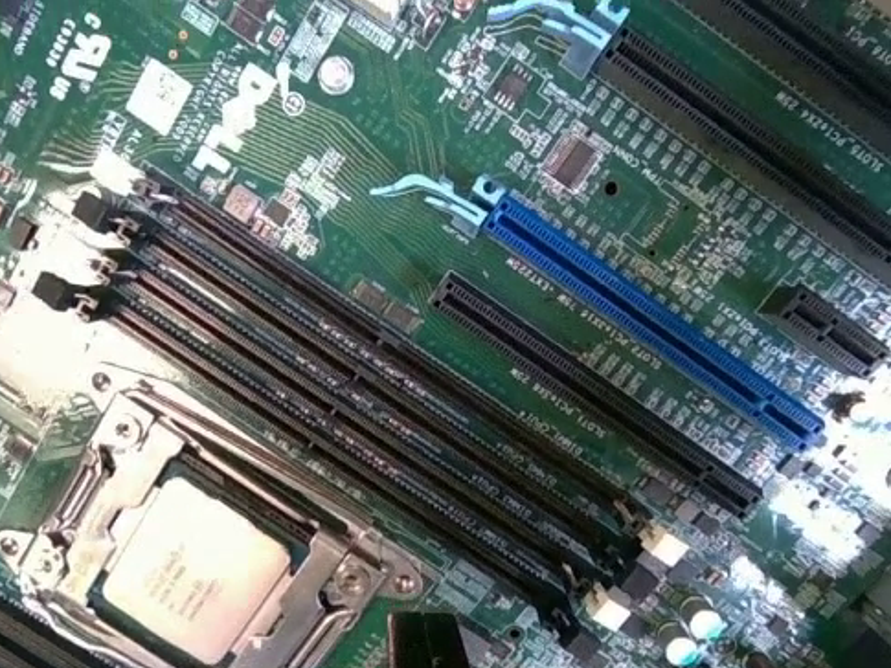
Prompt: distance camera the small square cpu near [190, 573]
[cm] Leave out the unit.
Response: 18.7

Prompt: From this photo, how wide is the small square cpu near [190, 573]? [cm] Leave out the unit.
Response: 3.8

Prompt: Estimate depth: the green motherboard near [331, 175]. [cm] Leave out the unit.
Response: 16.6

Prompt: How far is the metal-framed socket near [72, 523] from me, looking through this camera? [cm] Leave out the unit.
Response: 18.9

